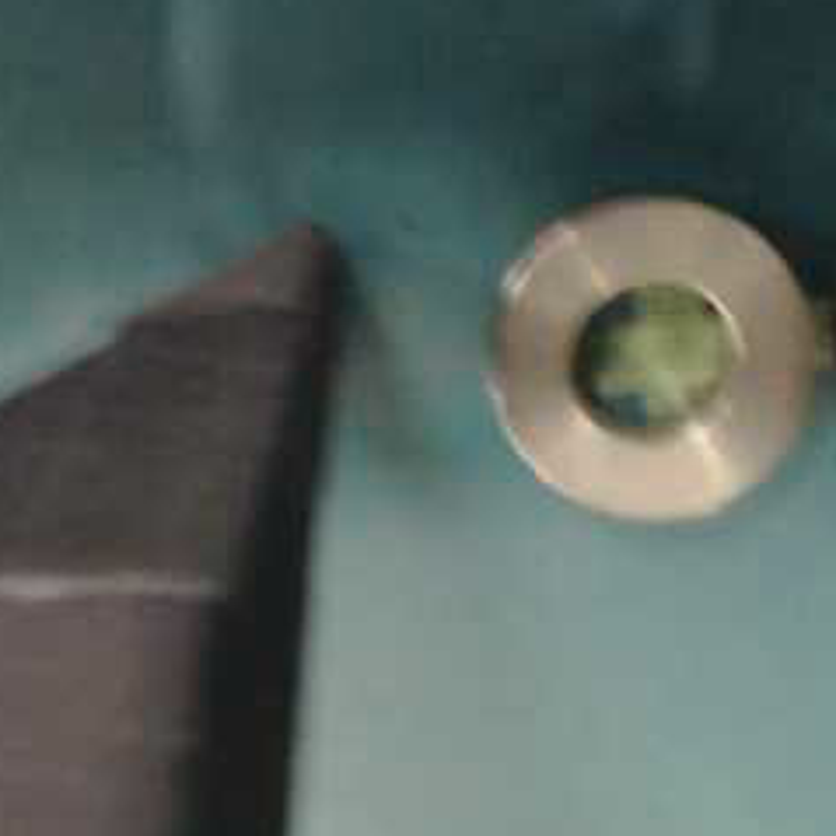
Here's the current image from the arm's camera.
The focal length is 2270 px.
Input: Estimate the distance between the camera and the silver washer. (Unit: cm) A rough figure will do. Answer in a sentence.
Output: The z-distance from the camera to the silver washer is 17 cm.
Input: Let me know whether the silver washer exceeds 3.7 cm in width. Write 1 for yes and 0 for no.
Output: 0
